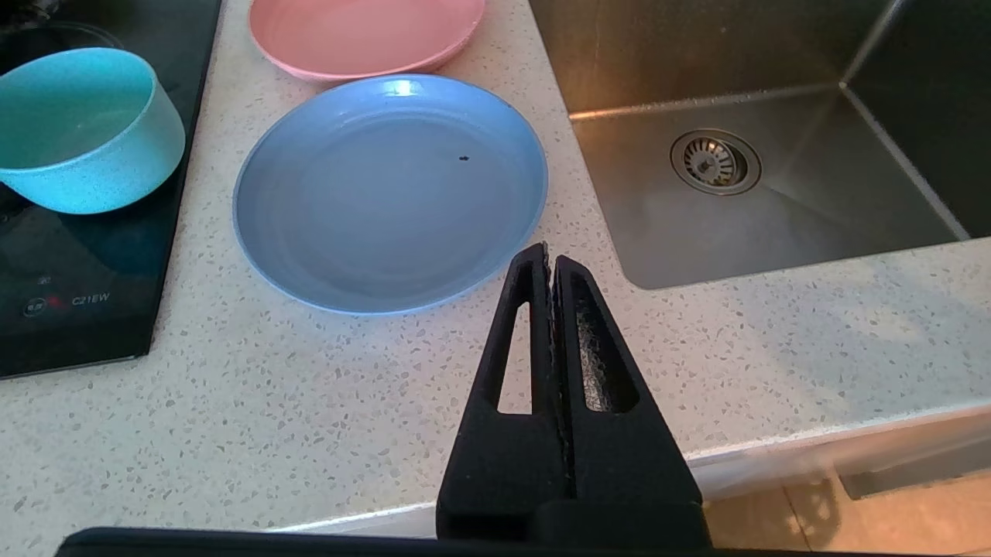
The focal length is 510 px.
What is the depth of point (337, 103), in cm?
37.2
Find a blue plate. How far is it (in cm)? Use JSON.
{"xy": [390, 194], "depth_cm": 35.0}
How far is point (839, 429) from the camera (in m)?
0.270
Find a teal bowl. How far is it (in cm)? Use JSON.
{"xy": [90, 122], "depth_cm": 36.2}
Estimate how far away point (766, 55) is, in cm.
67.1
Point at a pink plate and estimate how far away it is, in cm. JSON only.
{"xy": [328, 39], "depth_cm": 43.7}
